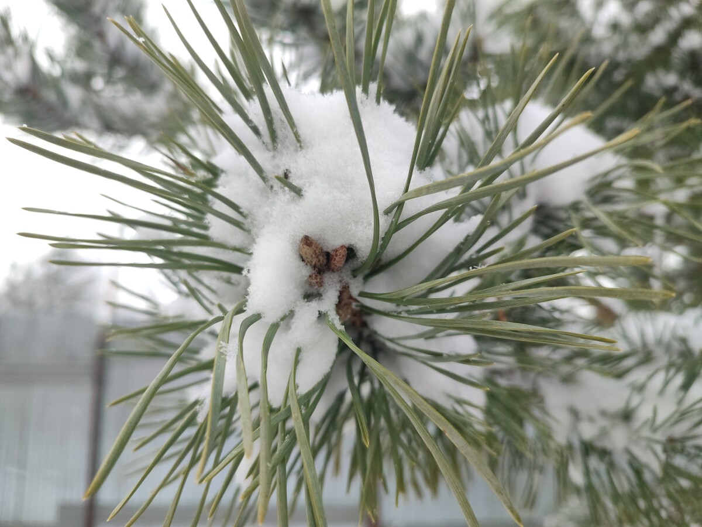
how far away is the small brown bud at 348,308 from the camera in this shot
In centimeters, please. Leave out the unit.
15.6
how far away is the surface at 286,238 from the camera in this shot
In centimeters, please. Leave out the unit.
13.7
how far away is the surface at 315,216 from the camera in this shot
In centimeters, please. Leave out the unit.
13.6
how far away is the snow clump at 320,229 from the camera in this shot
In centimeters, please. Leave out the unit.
13.9
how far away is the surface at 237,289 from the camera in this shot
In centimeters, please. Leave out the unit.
16.3
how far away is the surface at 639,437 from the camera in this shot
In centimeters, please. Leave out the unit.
21.5
